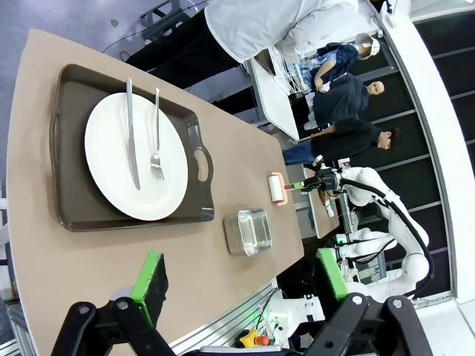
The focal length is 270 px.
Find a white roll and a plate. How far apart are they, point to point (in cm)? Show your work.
White roll: pixel (274, 181), depth ~ 106.0 cm
Plate: pixel (159, 198), depth ~ 50.9 cm
Difference across the image ~ 30.4 cm
Depth difference = 106.0 - 50.9 = 55.1 cm
Total distance = sqrt(difference across the image**2 + depth difference**2) = sqrt(30.4**2 + 55.1**2) = 62.9 cm
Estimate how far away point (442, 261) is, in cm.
334.2
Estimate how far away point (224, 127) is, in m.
0.861
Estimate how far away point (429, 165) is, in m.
3.479
